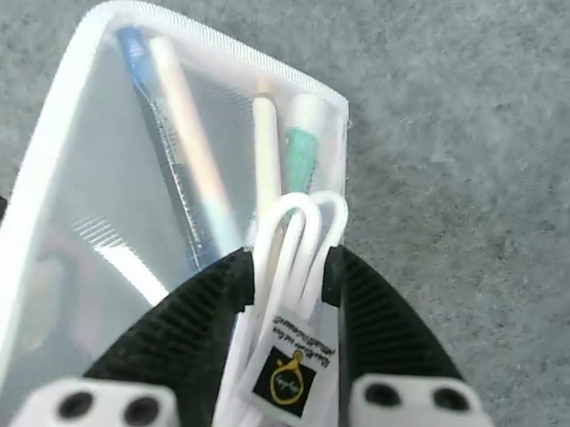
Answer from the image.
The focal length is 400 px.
Query: which is deeper the spot at [535, 48] or the spot at [357, 372]
Use a full sentence.
Result: Looking at the spot at [535, 48] and the spot at [357, 372], the one further back is the spot at [535, 48].
Query: camera to the spot at [305, 19] distance pls
(Unit: meters) Use a full sentence.
Result: The distance from the camera to the spot at [305, 19] comes out to 0.204m.
Query: Please compare the spot at [390, 69] and the spot at [297, 379] and say which is nearer to the camera. Use a full sentence.
Result: Comparing how far the spot at [390, 69] and the spot at [297, 379] are from the camera, the nearer is the spot at [297, 379].
Query: distance camera the spot at [560, 315]
(Unit: meters) Use a full sentence.
Result: The distance from the camera to the spot at [560, 315] is 0.250m.
Query: Give me the direct distance from the spot at [390, 69] to the spot at [305, 19]. (Unit: meters) Use a full sentence.
Result: The real-world distance between the spot at [390, 69] and the spot at [305, 19] is approximately 0.051m.
Query: Where along the depth axis is the spot at [406, 116], counting from the camera, in meters? Use a full sentence.
Result: In camera coordinates, the spot at [406, 116] has a depth of 0.217m.
